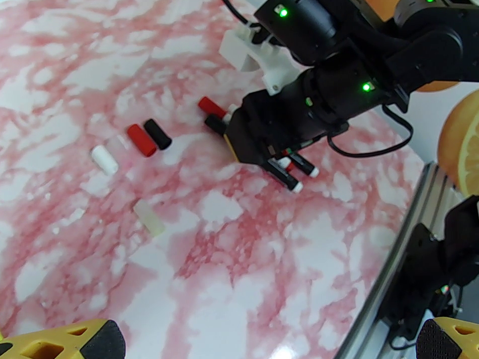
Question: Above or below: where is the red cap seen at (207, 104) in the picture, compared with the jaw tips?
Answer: In the picture, the red cap seen at (207, 104) is above the jaw tips.

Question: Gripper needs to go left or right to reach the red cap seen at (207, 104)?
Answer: Easy: left.

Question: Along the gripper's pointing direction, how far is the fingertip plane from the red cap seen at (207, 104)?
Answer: Something like 354 mm.

